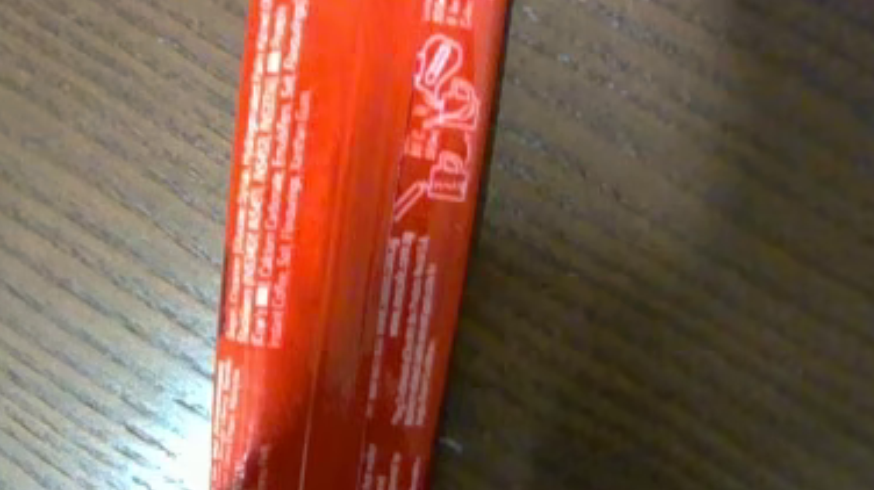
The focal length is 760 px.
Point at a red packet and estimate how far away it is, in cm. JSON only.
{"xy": [373, 47], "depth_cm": 7.6}
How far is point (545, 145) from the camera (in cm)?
9.3
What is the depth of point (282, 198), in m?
0.078
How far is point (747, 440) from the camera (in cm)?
9.3
